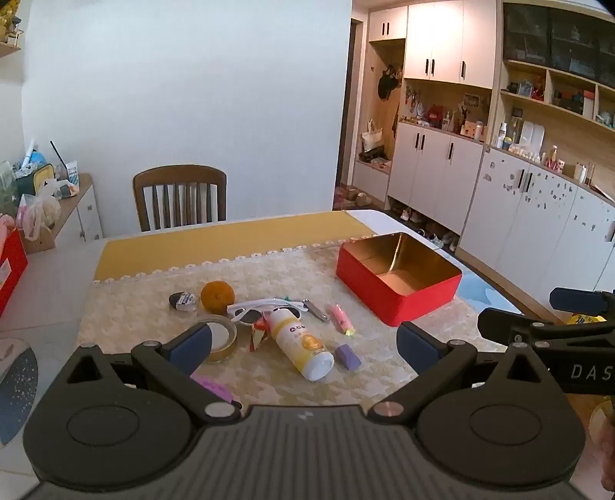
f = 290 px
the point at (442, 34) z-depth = 169.8 centimetres
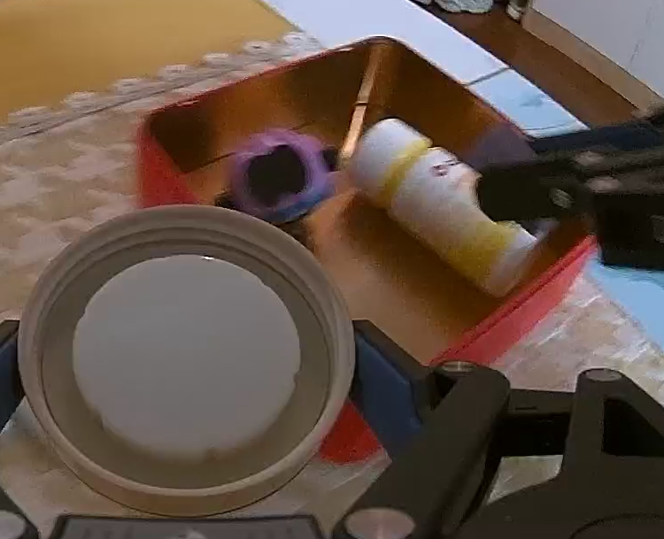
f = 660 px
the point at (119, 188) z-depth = 35.8 centimetres
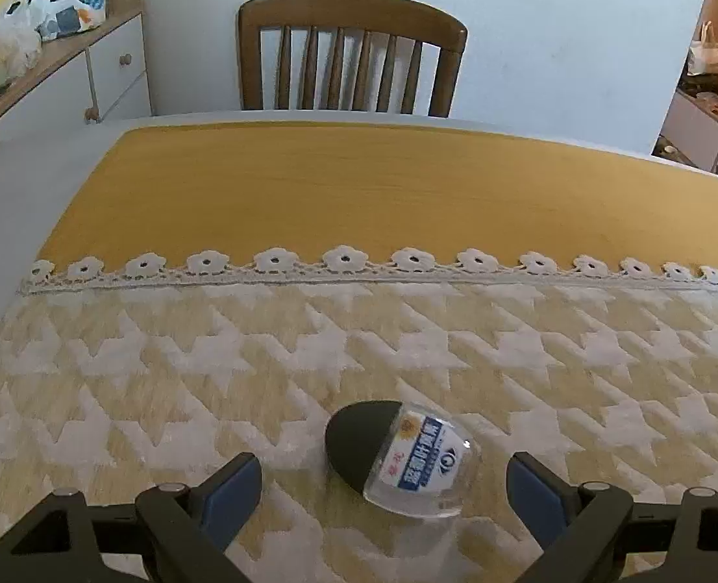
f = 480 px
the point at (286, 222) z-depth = 26.7 centimetres
